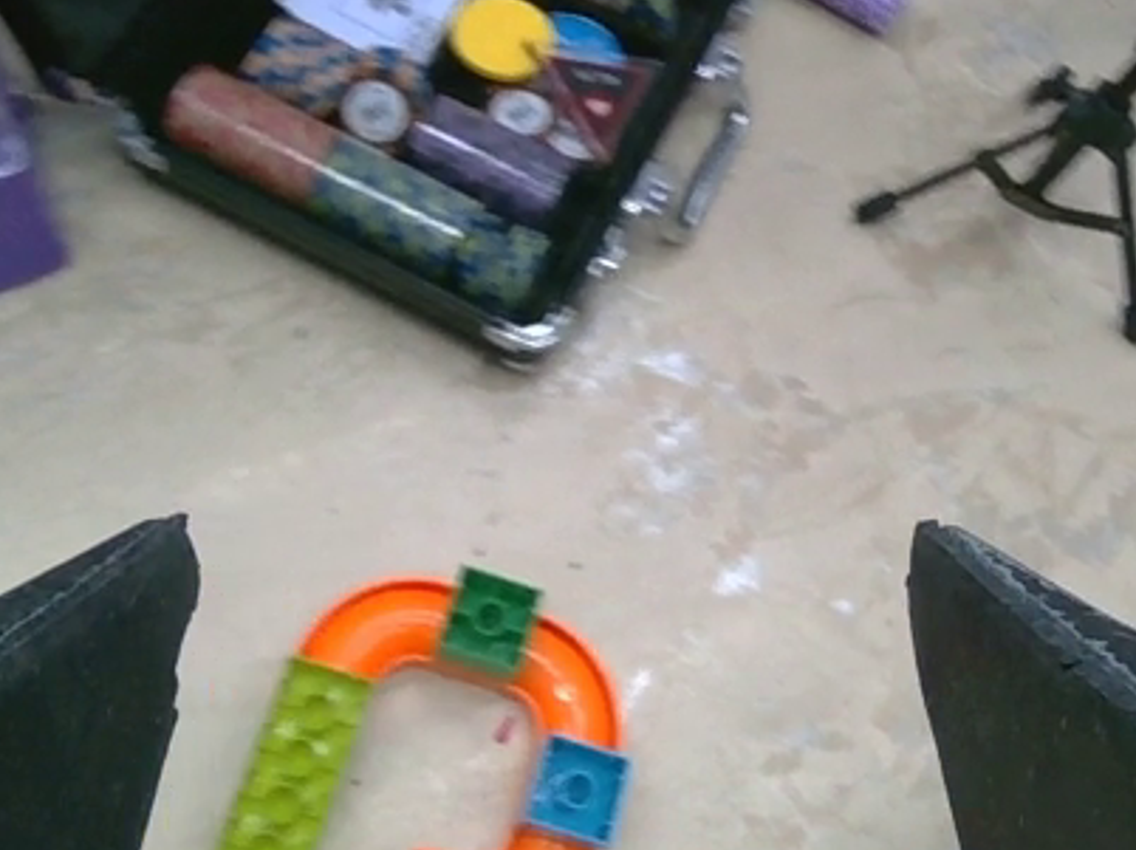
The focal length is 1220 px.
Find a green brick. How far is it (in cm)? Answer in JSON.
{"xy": [269, 834], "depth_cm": 40.6}
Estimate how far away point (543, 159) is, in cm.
53.9
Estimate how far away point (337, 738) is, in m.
0.426
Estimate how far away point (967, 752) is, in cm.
12.3
